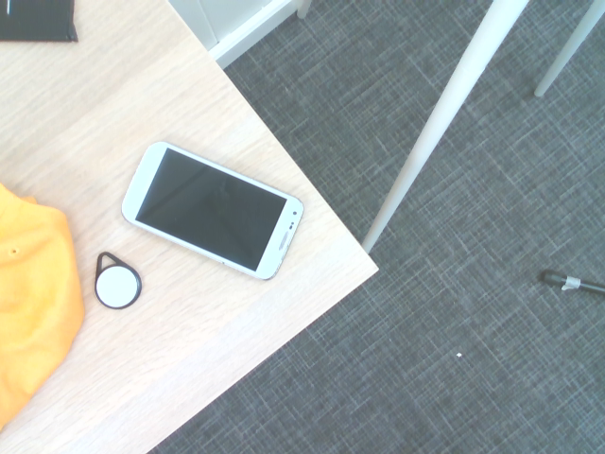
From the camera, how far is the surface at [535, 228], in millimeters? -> Somewhere near 1178 millimeters.
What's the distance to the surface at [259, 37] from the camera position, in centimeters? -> Looks like 122.5 centimeters.
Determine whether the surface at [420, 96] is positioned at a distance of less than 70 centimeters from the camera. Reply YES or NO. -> NO
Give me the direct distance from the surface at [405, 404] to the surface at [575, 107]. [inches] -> Somewhere around 27.7 inches.
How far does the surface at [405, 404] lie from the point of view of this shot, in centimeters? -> I'd say 115.5 centimeters.
